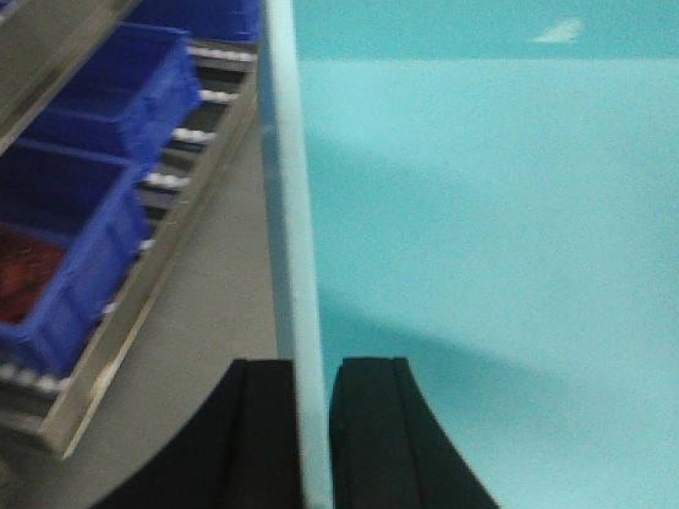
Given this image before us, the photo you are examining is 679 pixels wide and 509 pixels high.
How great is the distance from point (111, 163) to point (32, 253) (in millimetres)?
258

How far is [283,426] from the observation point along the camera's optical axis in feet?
0.319

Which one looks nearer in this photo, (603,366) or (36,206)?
(603,366)

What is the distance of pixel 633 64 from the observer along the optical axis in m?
0.242

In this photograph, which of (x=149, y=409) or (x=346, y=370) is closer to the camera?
(x=346, y=370)

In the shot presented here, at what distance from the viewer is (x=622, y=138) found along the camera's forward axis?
0.228 meters

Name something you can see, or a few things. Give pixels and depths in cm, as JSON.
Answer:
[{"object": "pale teal panel", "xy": [293, 203], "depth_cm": 11.4}]

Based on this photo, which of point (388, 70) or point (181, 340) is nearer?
point (388, 70)

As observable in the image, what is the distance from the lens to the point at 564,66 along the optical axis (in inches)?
9.39

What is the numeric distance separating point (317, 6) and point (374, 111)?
4.7 cm

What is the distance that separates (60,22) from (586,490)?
685 mm

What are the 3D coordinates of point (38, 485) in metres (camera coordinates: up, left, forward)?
(-0.436, 0.569, 1.144)

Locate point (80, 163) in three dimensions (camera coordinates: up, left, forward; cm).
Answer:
(16.3, 46.5, 105.7)

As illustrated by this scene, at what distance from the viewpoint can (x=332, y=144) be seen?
0.218m

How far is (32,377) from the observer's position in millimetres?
999

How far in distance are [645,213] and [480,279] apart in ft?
0.225

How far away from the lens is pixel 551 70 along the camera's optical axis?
0.237m

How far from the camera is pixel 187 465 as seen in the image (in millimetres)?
83
